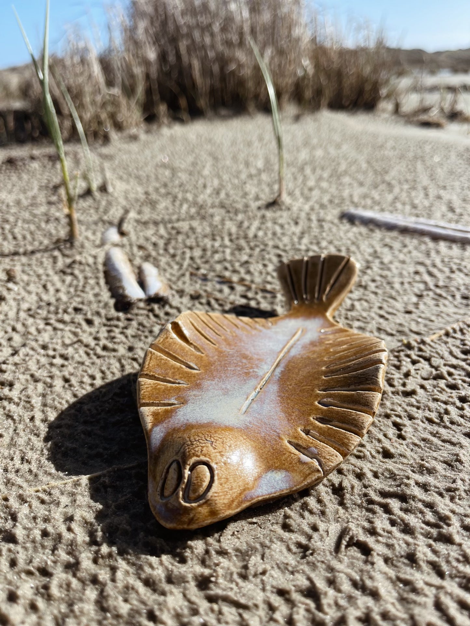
the incised fish eye @ [198, 482] depth estimate: 20.5 cm
the point at [94, 474] depth: 23.0 cm
nearer to lens (the small broken shell @ [121, 276] / the glazed fish sculpture @ [256, 399]): the glazed fish sculpture
the fish tail fin @ [317, 281] z-depth: 29.0 cm
the point at [211, 433] z-depth: 21.5 cm
the point at [413, 389] or the point at [195, 417] farther away: the point at [413, 389]
